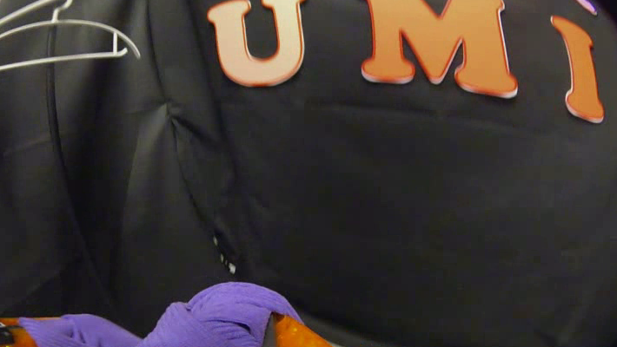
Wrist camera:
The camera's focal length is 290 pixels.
<question>Which sits further from the lens, point 320,252 or point 332,56?</question>
<answer>point 320,252</answer>
<question>How far apart, point to point, are point 320,252 and point 55,193? [centimetres] Digits only.</question>
<answer>91.2</answer>
<question>In terms of distance to the camera, which is greater: point 189,172 or point 42,160?</question>
<answer>point 189,172</answer>
<question>how far away is point 189,172 from point 332,56
[centimetres] Digits only.</question>
<answer>70.7</answer>
<question>nearer the camera? point 55,193 or point 304,338</question>
<answer>point 304,338</answer>
<question>What's the depth to point 261,74? [centimetres] Digits only.</question>
<answer>74.0</answer>
<question>Please determine how far apart point 261,74 and point 42,160 are. [centimetres] Digits only.</question>
<answer>74.8</answer>
